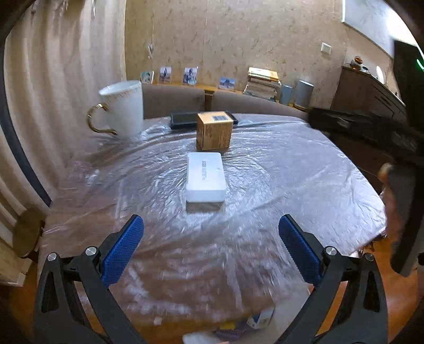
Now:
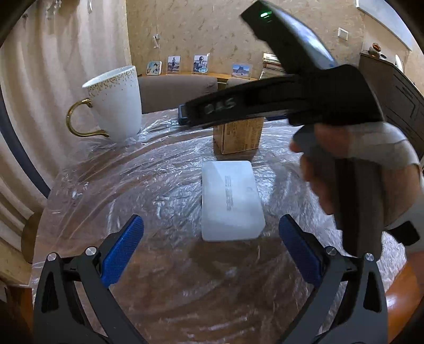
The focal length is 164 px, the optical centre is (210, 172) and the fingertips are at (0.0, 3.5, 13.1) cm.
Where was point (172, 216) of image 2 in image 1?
[165, 187]
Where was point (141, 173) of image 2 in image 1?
[143, 161]
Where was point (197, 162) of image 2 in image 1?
[184, 155]
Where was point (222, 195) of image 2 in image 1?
[200, 172]
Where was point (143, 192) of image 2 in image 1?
[145, 173]
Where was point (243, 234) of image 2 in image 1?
[214, 198]
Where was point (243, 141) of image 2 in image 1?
[217, 141]
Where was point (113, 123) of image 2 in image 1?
[121, 124]
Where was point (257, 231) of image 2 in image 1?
[223, 197]
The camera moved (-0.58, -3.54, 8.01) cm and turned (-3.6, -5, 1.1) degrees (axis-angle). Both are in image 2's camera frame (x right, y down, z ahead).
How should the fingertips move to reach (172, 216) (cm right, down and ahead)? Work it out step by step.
Same point in image 1: (165, 187)
Lens distortion: small
Corrected for the turn = (165, 187) rotated by (3.6, 5, -1.1) degrees = (180, 177)
Parallax in y = 177 - 216 = -39 px
Pixels from centre = 177 - 172 = 5 px
Depth = (focal length * move down - pixels from centre * move ahead) / parallax = (164 * (-3.54) - 5 * 8.01) / (-39) = (-580.56 - 40.05) / (-39) = -620.61 / (-39) = 15.9 cm
Right of the camera: about -3.9 cm
Down from the camera: about 4.4 cm
Offset = (right, down, depth) - fingertips = (-3.9, 4.4, 15.9) - (0.0, 3.5, 13.1) = (-3.9, 0.9, 2.8) cm
Between the fingers? no
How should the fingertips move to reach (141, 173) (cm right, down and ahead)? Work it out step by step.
Same point in image 1: (143, 161)
Lens distortion: small
Corrected for the turn = (143, 161) rotated by (3.6, 5, -1.1) degrees = (159, 152)
Parallax in y = 152 - 173 = -21 px
Pixels from centre = 152 - 172 = -20 px
Depth = (focal length * move down - pixels from centre * move ahead) / parallax = (164 * (-3.54) - (-20) * 8.01) / (-21) = (-580.56 - (-160.2)) / (-21) = -420.36 / (-21) = 20.0 cm
Right of the camera: about -9.1 cm
Down from the camera: about 0.1 cm
Offset = (right, down, depth) - fingertips = (-9.1, 0.1, 20.0) - (0.0, 3.5, 13.1) = (-9.1, -3.4, 6.9) cm
Between the fingers? no
